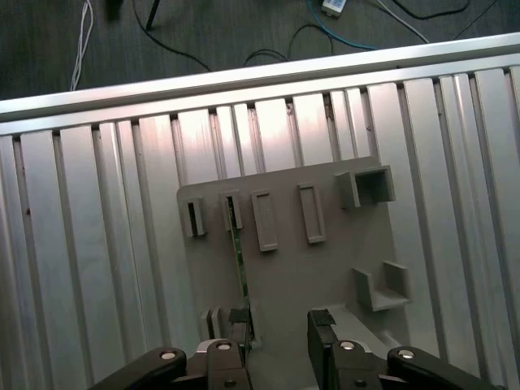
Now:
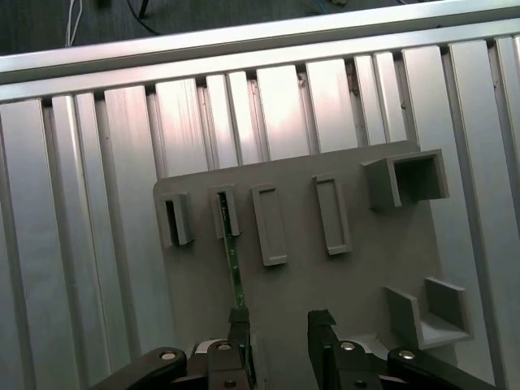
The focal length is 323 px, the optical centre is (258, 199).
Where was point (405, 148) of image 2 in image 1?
[367, 162]
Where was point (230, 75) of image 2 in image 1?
[235, 106]
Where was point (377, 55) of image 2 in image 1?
[348, 90]
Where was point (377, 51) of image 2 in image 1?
[347, 87]
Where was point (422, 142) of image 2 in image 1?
[382, 157]
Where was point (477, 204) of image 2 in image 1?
[424, 204]
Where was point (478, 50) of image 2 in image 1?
[425, 86]
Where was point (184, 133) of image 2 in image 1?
[200, 150]
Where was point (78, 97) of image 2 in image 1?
[119, 123]
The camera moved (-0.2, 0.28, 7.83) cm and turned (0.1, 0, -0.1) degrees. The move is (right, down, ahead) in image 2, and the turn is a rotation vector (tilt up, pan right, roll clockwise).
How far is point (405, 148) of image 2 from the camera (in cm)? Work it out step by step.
In image 1: (367, 162)
Lens distortion: small
Without the rotation = (367, 162) rotated by (-0.1, 0, 0.1) degrees = (367, 163)
Parallax in x = 367 − 405 = -38 px
Pixels from centre = 367 − 258 = 109 px
Depth = (focal length × move right − pixels from centre × move ahead) ÷ parallax = (323 × (-0.2) − 109 × 7.83) ÷ (-38) = (-64.6 − 853.47) ÷ (-38) = -918.07 ÷ (-38) = 24.2 cm
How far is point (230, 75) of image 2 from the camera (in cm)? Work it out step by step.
In image 1: (235, 106)
Lens distortion: small
Without the rotation = (235, 106) rotated by (-0.1, 0, 0.1) degrees = (235, 107)
Parallax in y = 107 − 75 = 32 px
Pixels from centre = 107 − 199 = -92 px
Depth = (focal length × move down − pixels from centre × move ahead) ÷ parallax = (323 × 0.28 − (-92) × 7.83) ÷ 32 = (90.44 − (-720.36)) ÷ 32 = 810.8 ÷ 32 = 25.3 cm
